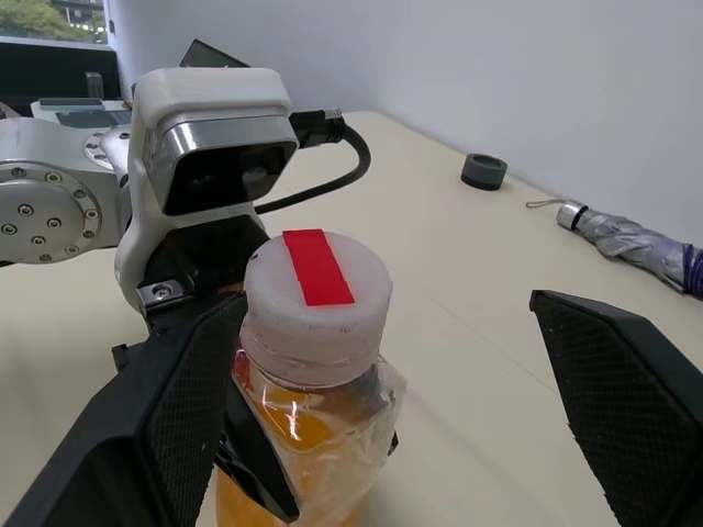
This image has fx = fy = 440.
Seen from the camera, pixel (186, 115) lies at a depth of 12.2 cm.
The camera sees pixel (629, 427) at a depth of 6.9 cm.
The distance between the lens and pixel (170, 97) is 12.1 cm.
Measured from the camera, pixel (267, 497) is 11.9 cm away.
The z-distance from the camera to pixel (644, 472) is 6.6 cm.
Pixel (182, 345) lies at roughly 7.1 cm from the camera.
